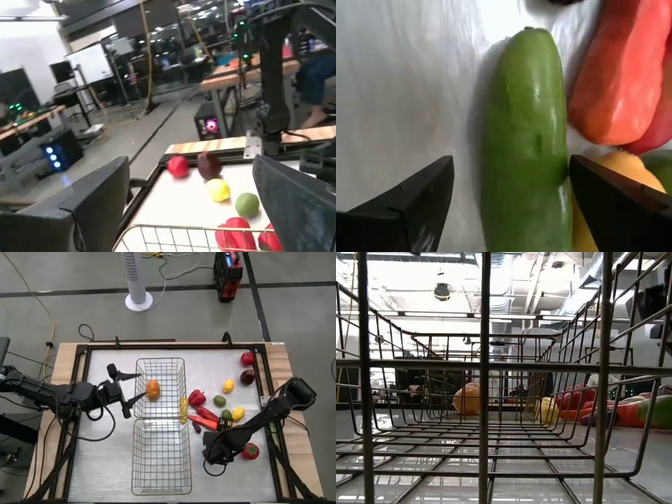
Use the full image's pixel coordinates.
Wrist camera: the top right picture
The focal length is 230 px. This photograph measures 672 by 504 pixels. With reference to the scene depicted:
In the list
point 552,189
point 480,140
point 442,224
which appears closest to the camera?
point 442,224

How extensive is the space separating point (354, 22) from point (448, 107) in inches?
2.32

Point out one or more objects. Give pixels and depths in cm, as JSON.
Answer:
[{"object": "green cucumber", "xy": [527, 133], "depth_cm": 10.3}, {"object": "red pepper", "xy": [621, 70], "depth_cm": 11.2}]

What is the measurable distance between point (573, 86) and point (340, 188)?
0.143 meters

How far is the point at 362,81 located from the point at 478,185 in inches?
3.39

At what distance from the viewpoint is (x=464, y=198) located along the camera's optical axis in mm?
138

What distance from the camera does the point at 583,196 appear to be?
9.3 centimetres

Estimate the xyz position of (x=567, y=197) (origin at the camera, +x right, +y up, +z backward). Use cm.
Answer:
(3.1, -3.5, -11.2)

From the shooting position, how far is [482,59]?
119mm

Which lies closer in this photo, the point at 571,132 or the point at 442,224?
the point at 442,224

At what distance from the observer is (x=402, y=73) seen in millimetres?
111

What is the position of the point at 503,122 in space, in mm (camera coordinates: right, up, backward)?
(0, 2, -105)

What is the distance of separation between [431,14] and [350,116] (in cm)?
6.5

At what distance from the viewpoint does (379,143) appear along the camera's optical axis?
116 mm

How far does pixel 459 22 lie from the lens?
0.369 ft

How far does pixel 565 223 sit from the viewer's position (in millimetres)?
113

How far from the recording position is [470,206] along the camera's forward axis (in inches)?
5.54

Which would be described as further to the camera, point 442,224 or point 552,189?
point 552,189
